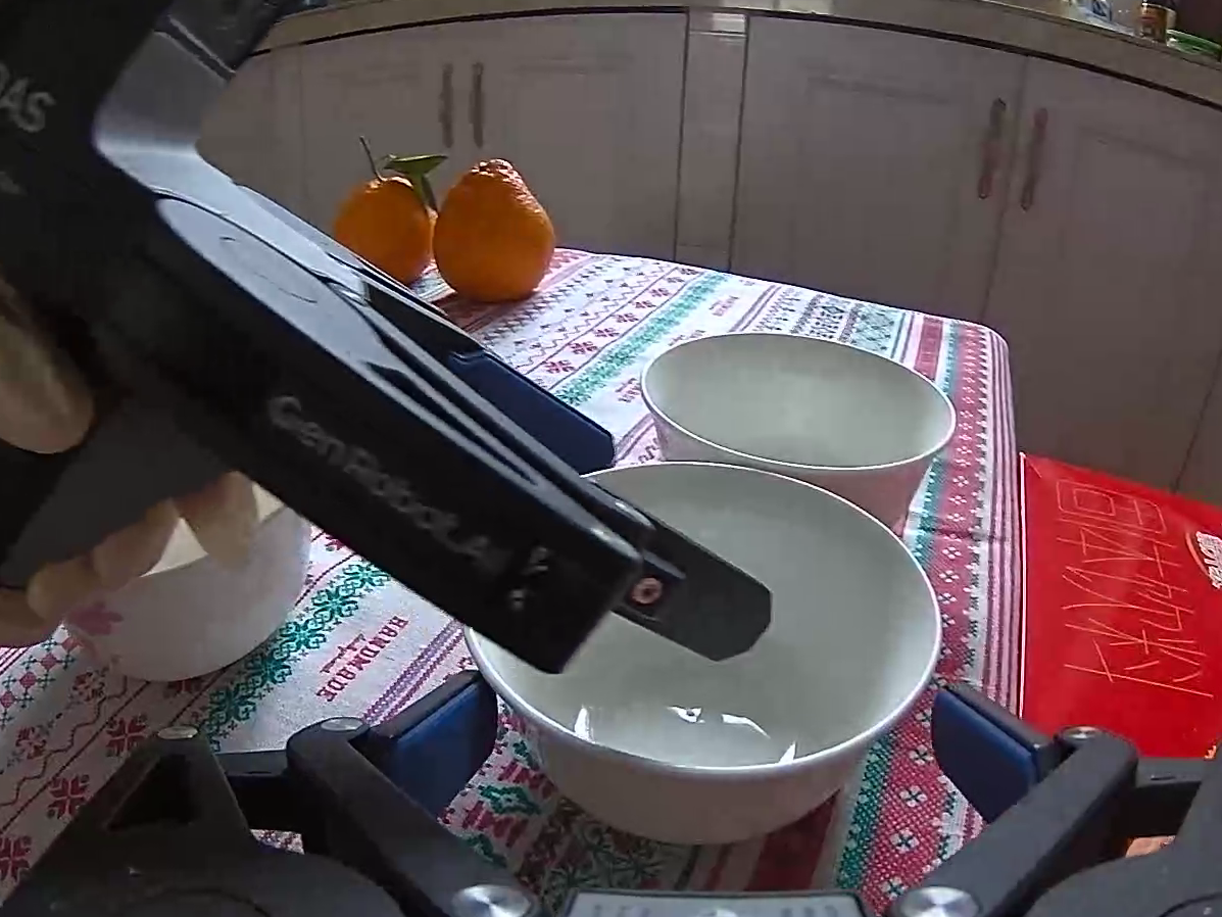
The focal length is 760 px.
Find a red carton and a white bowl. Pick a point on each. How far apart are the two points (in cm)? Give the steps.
Red carton: pixel (1176, 622), depth ~ 26.3 cm
White bowl: pixel (841, 420), depth ~ 29.6 cm
Offset across the image ~ 15.8 cm
Depth offset = 29.6 - 26.3 = 3.3 cm
Total distance = sqrt(offset across the image**2 + depth offset**2) = sqrt(15.8**2 + 3.3**2) = 16.1 cm
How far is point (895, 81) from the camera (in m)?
0.878
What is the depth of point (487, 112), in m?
1.041
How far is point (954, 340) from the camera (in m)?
0.475
